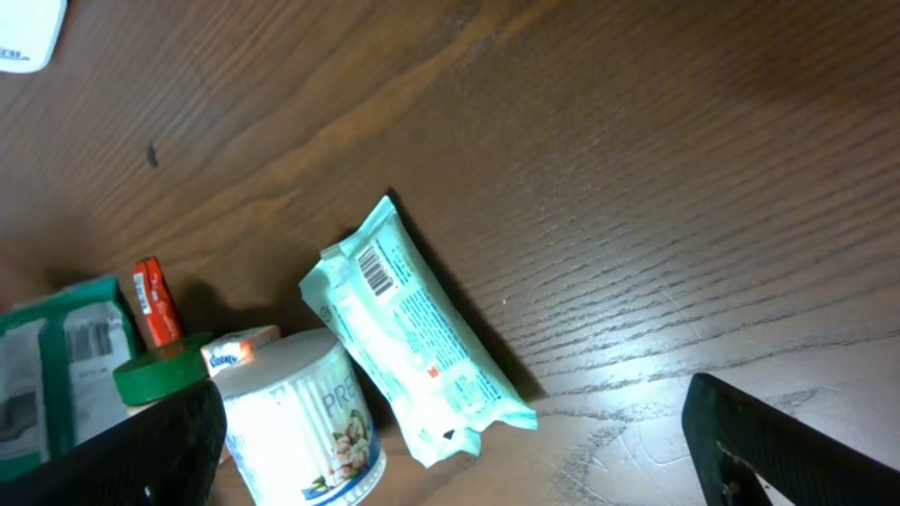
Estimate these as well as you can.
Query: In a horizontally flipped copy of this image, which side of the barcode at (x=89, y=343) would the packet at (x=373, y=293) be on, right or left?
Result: left
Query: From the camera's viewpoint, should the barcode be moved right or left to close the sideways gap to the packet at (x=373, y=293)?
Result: right
